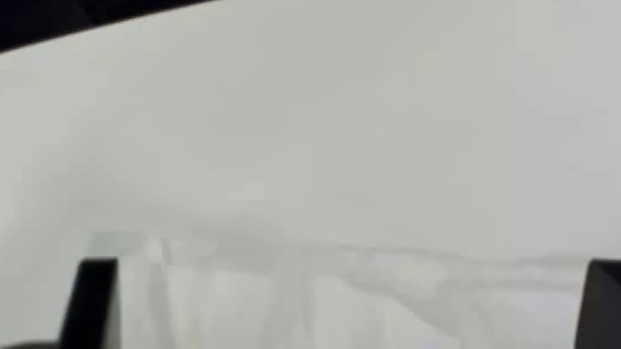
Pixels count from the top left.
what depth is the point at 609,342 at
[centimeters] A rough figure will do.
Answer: 16 cm
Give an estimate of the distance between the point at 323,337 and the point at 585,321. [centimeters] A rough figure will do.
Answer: 10 cm
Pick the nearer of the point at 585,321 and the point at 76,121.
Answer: the point at 585,321
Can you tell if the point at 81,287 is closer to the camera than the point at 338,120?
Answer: yep
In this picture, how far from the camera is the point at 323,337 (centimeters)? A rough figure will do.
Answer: 25 cm
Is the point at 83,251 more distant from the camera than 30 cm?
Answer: nope
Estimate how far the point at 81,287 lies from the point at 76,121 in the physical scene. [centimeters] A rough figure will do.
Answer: 11 cm
